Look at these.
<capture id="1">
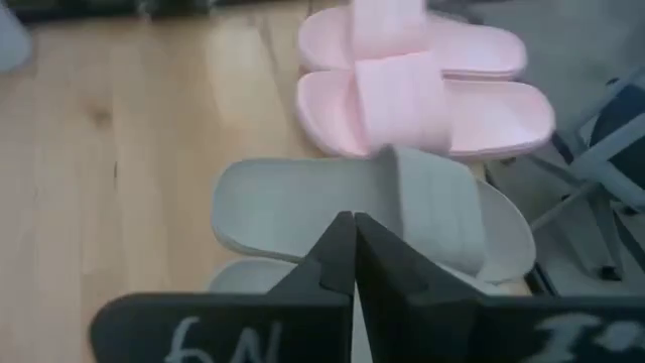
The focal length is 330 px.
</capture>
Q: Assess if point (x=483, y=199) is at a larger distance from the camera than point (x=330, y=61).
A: no
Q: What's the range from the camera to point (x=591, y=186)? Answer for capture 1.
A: about 1.303 meters
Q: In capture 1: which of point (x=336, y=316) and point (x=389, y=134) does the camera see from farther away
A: point (x=389, y=134)
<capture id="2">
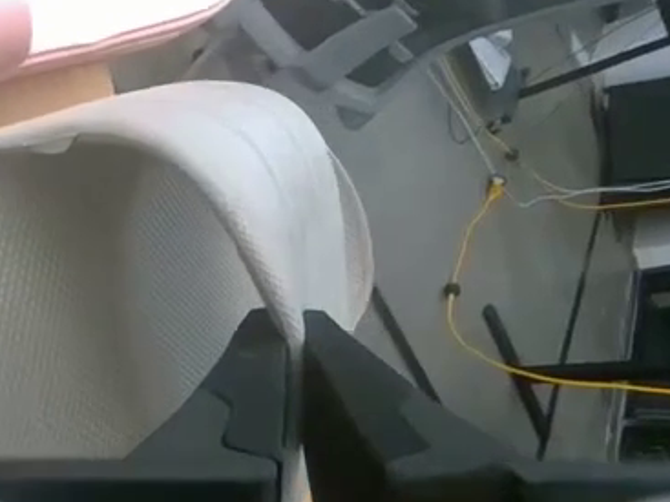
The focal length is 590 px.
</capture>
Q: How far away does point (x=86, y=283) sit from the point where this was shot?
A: about 0.128 meters
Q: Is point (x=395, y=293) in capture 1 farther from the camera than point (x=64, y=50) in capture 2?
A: no
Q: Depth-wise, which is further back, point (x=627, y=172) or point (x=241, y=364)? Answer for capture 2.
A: point (x=627, y=172)
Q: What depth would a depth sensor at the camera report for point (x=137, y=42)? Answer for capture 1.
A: about 0.516 meters
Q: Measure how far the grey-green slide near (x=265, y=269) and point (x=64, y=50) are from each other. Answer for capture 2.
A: about 0.131 meters
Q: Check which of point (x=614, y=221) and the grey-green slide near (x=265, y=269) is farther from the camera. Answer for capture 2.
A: point (x=614, y=221)
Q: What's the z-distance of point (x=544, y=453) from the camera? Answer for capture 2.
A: about 2.939 meters
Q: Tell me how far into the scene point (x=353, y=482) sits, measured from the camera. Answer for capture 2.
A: about 0.073 meters
